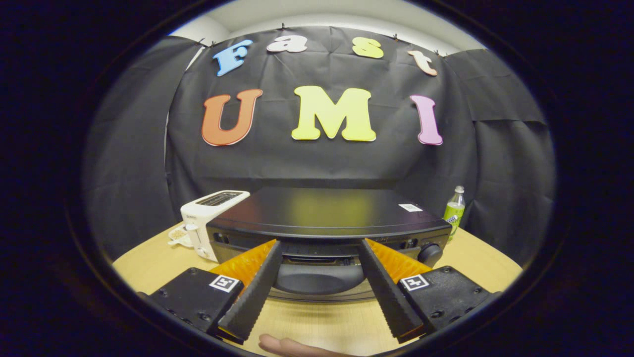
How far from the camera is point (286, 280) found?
4.34 inches

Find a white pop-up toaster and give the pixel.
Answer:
(208,217)

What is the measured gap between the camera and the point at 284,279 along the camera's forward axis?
11.1 cm

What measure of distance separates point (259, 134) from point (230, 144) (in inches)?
5.27

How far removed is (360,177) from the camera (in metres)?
0.589

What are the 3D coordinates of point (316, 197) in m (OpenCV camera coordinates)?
(-0.010, 0.034, 0.300)

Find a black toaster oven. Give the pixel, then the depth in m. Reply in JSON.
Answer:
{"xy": [327, 217], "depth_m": 0.203}

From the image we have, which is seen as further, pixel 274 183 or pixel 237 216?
pixel 274 183

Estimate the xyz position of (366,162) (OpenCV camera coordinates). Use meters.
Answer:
(0.170, -0.080, 0.588)

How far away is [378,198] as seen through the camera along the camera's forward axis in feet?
0.957

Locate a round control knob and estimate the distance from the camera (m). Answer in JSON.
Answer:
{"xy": [430, 254], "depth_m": 0.142}

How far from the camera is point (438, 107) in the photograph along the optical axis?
576 millimetres

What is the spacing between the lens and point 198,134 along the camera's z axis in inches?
20.96

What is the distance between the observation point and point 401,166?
594mm

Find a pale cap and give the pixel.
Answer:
(459, 189)

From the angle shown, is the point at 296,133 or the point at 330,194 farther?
the point at 296,133

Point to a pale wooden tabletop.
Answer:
(148,265)

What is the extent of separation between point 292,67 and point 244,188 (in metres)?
0.679

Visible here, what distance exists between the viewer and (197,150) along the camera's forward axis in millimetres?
538

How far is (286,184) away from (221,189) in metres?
0.285

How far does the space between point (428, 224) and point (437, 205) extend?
650 millimetres

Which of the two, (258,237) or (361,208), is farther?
(361,208)
